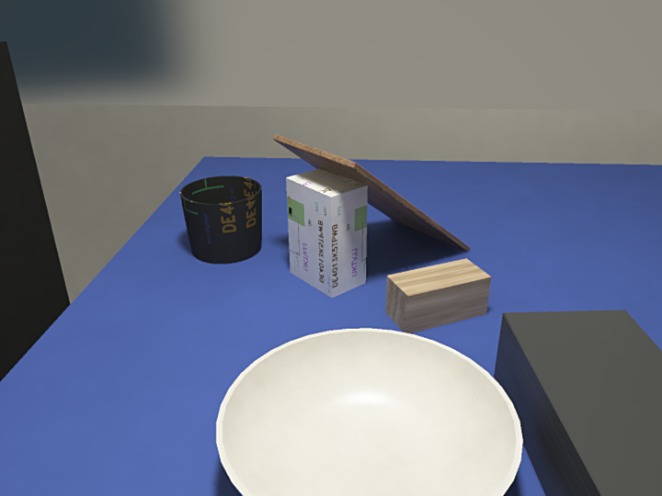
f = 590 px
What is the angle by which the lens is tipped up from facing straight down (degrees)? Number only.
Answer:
64
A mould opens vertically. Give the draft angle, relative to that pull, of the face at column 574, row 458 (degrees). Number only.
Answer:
0
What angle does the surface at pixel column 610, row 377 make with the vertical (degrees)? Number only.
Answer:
90
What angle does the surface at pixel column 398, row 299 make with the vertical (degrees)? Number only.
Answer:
0
